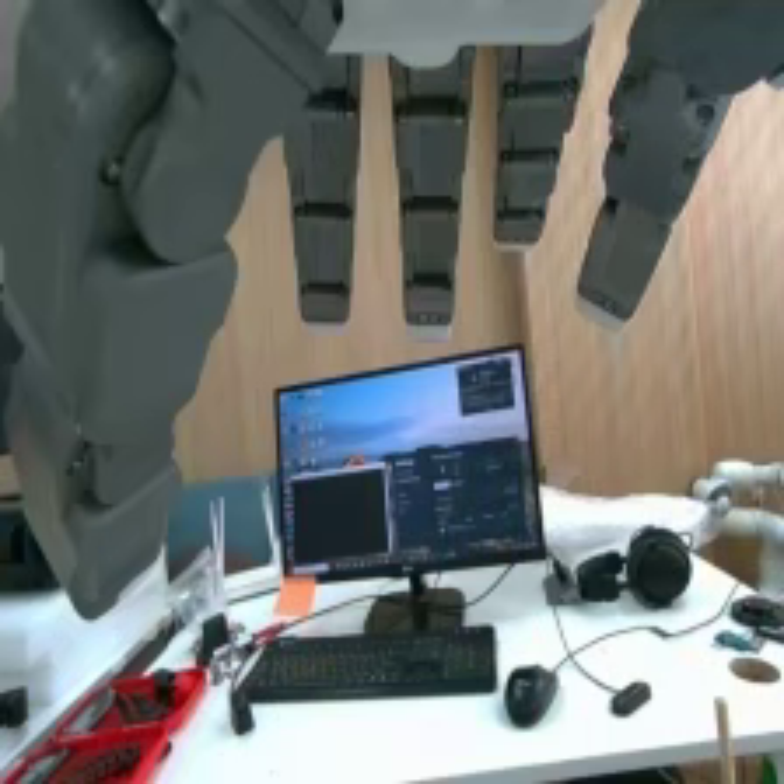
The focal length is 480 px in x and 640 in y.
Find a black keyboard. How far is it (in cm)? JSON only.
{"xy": [460, 659], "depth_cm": 79.8}
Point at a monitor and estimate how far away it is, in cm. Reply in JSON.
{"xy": [432, 467], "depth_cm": 98.0}
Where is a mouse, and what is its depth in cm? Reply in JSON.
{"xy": [533, 691], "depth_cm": 66.3}
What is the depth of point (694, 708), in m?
0.635
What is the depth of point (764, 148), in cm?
240.0
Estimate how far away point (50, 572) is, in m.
0.954
